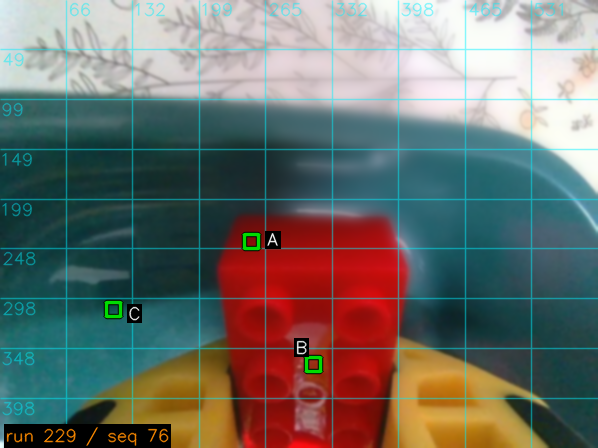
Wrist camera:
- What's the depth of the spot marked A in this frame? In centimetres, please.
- ~6.5cm
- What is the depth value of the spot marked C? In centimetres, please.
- ~10.5cm
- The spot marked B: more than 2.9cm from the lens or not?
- yep
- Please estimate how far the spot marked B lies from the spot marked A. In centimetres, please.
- ~2.5cm
